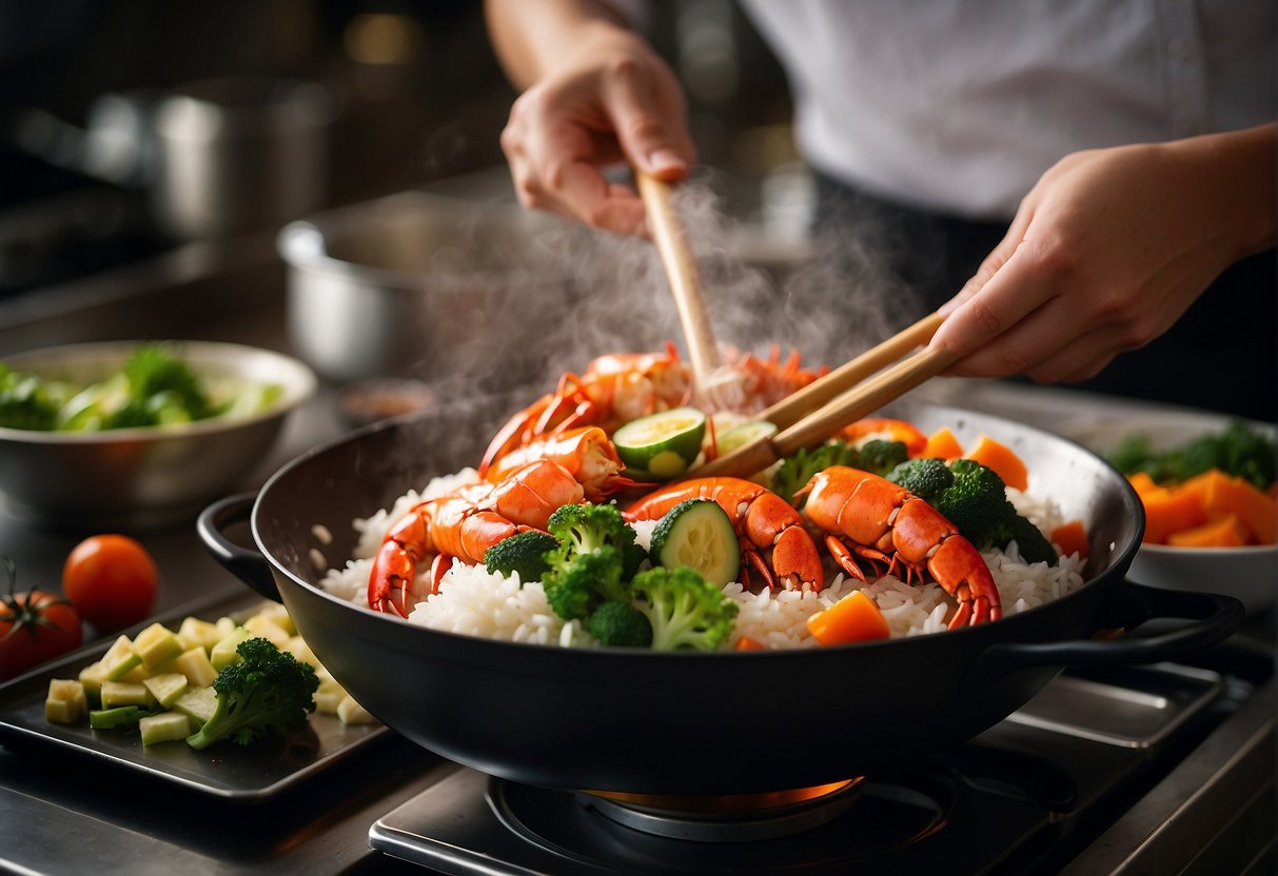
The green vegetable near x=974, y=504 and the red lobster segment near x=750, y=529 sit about 10.0 cm from each other.
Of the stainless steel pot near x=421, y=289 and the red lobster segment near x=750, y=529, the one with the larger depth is the stainless steel pot.
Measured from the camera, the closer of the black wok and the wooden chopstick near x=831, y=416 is the black wok.
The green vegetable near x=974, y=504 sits 91.1 cm from the camera.
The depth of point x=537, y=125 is 112.8 cm.
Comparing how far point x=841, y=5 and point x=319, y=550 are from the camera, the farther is point x=841, y=5.
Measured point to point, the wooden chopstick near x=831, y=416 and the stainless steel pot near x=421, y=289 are 43.1 cm apart.
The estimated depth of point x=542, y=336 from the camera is 134.8 cm.
